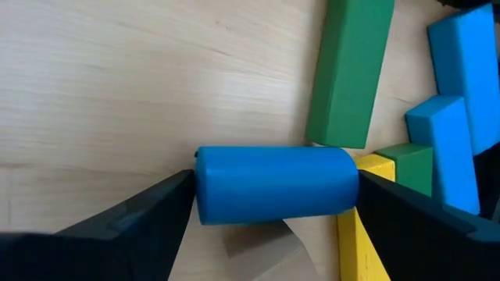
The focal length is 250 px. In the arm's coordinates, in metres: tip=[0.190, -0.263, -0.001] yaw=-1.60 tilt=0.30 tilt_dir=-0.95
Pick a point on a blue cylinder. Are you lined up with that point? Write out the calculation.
Blue cylinder: at (275, 185)
Spot straight below the gripper: (273, 181)
Error right in the picture ~ -0.005 m
Error up in the picture ~ 0.005 m
Picture right, in the arm's axes = (cos(yaw), sin(yaw)) = (cos(-1.60), sin(-1.60)) = (-0.029, -1.000)
Picture up, in the arm's axes = (-sin(yaw), cos(yaw)) = (1.000, -0.029)
Move = error right * picture right + error up * picture up = -0.005 * (-0.029, -1.000) + 0.005 * (1.000, -0.029) = (0.005, 0.005) m
New position = tip + move = (0.190, -0.263) + (0.005, 0.005) = (0.195, -0.258) m
Length of the move = sqrt(0.005**2 + 0.005**2) = 0.007 m
Lined up (within 0.02 m)? 0.007 < 0.02, so yes
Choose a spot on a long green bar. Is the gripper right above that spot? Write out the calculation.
Long green bar: at (349, 70)
Spot straight below the gripper: (273, 181)
Error right in the picture ~ 0.031 m
Error up in the picture ~ 0.046 m
Picture right, in the arm's axes = (cos(yaw), sin(yaw)) = (cos(-1.60), sin(-1.60)) = (-0.029, -1.000)
Picture up, in the arm's axes = (-sin(yaw), cos(yaw)) = (1.000, -0.029)
Move = error right * picture right + error up * picture up = 0.031 * (-0.029, -1.000) + 0.046 * (1.000, -0.029) = (0.045, -0.032) m
New position = tip + move = (0.190, -0.263) + (0.045, -0.032) = (0.235, -0.295) m
Length of the move = sqrt(0.045**2 + (-0.032)**2) = 0.055 m
Lined up (within 0.02 m)? 0.055 >= 0.02, so no
